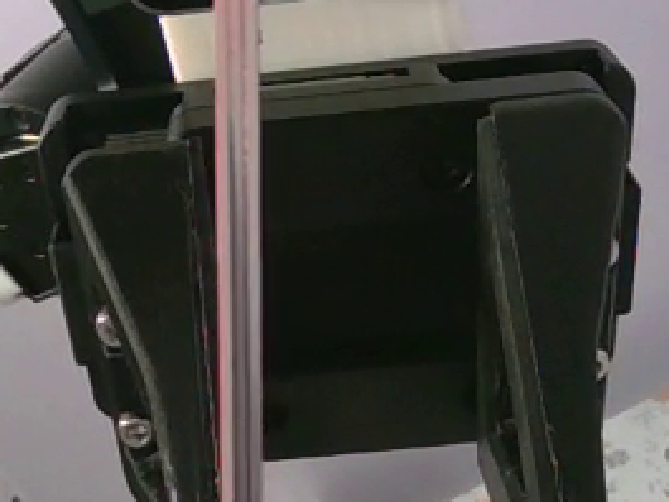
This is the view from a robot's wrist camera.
Prompt: Would you say the point at (342, 495) lies more than 0.43 m from where the camera is?
A: Yes
B: No
Response: A

Prompt: Which object, the point at (82, 425) or the point at (362, 253), has more distance to the camera?
A: the point at (82, 425)
B: the point at (362, 253)
Response: A

Prompt: What distance is the point at (304, 286) from the camera at?
A: 0.02 m
B: 0.04 m
C: 0.19 m
D: 0.09 m
Response: C

Prompt: Which one is farther, camera-wise: the point at (71, 450) or the point at (6, 26)?
A: the point at (71, 450)
B: the point at (6, 26)
Response: A

Prompt: I'd like the distance from the camera to the point at (276, 114).
A: 0.17 m
B: 0.11 m
Response: A

Prompt: So how far is the point at (362, 253) from the point at (82, 425)?
A: 0.71 m
B: 0.34 m
Response: A

Prompt: How far is the point at (276, 114) to the point at (342, 495)?
A: 6.31 m
B: 0.76 m
C: 3.11 m
D: 1.53 m
Response: B

